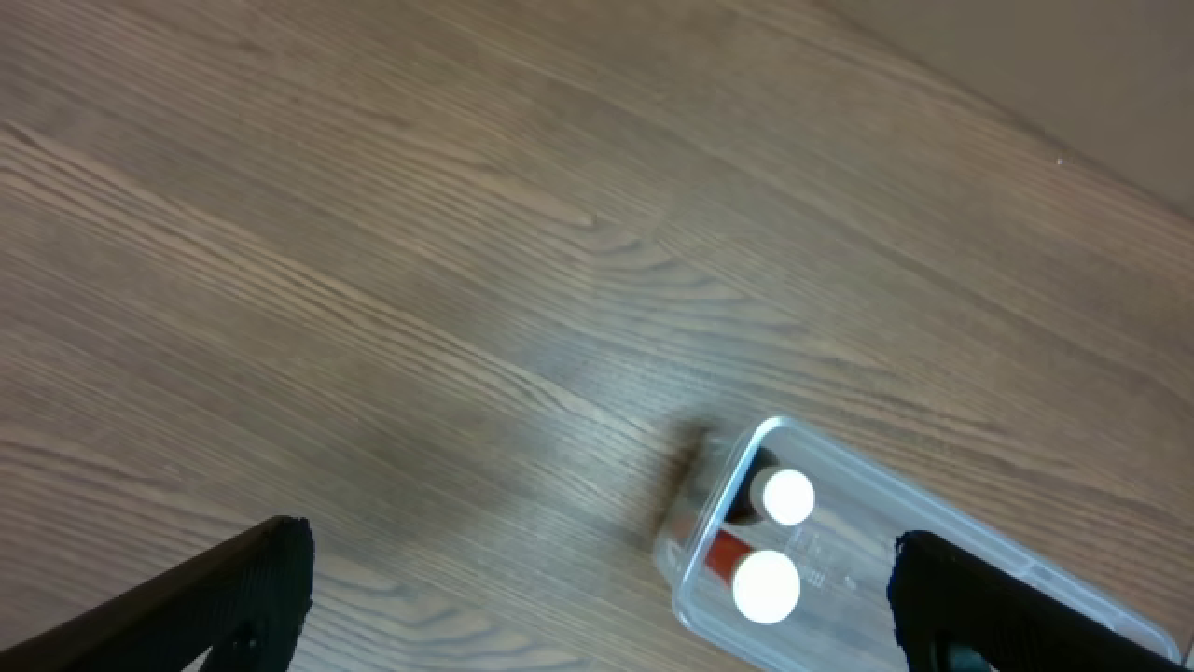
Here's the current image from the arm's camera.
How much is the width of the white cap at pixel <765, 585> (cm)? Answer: 3.4 cm
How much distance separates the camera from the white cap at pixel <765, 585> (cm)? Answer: 29.2 cm
